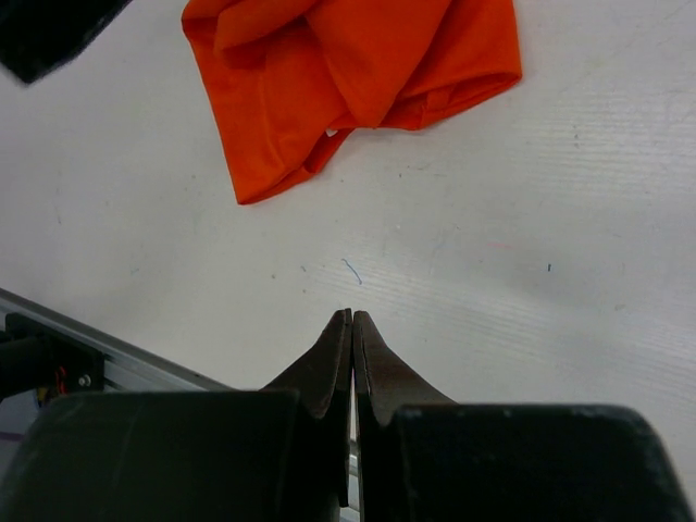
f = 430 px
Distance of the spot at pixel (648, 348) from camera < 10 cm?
No
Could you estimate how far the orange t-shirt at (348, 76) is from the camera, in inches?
About 10.3 in
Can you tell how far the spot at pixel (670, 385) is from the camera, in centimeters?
About 23.5 cm
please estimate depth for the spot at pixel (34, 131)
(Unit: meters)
About 0.499 m
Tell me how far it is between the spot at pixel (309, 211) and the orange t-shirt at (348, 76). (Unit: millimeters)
About 107 mm
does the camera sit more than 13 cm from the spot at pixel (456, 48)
Yes
